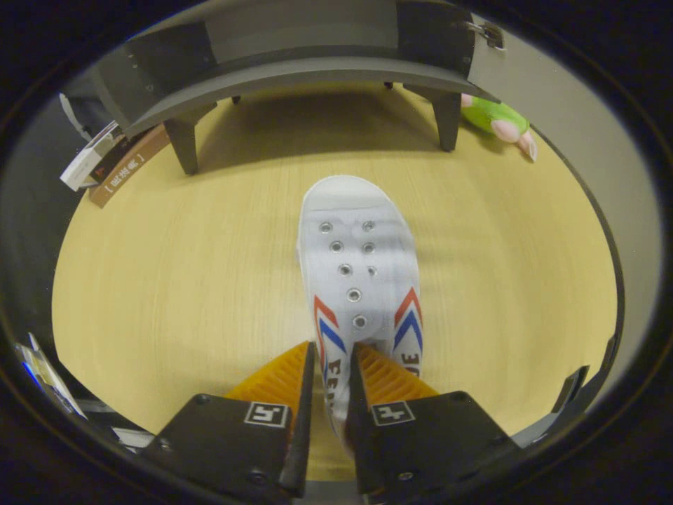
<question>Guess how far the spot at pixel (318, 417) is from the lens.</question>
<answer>0.122 m</answer>
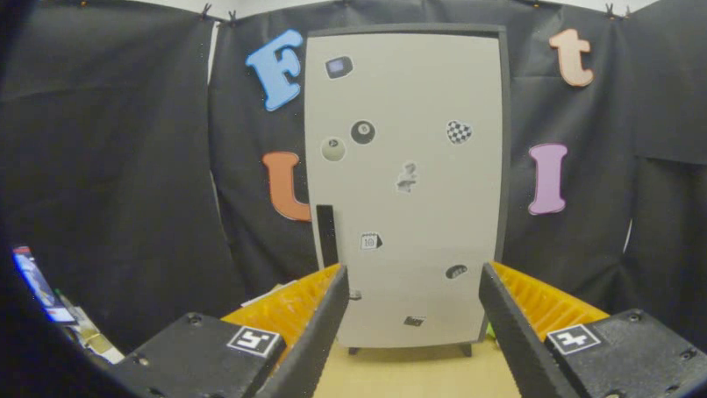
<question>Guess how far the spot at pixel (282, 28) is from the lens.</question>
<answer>0.993 m</answer>
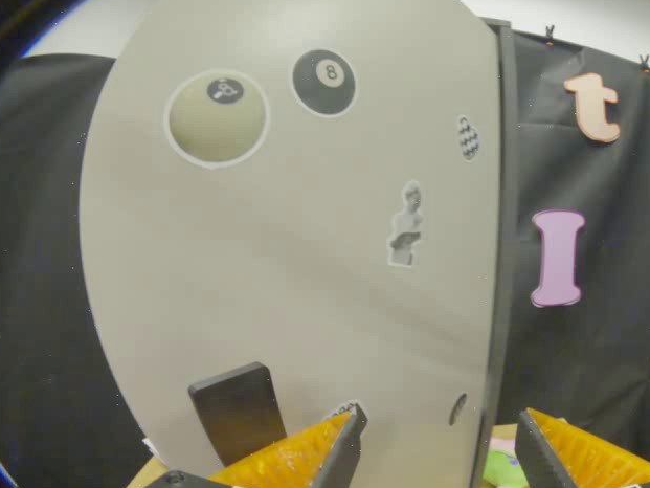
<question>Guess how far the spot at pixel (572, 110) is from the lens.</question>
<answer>0.702 m</answer>
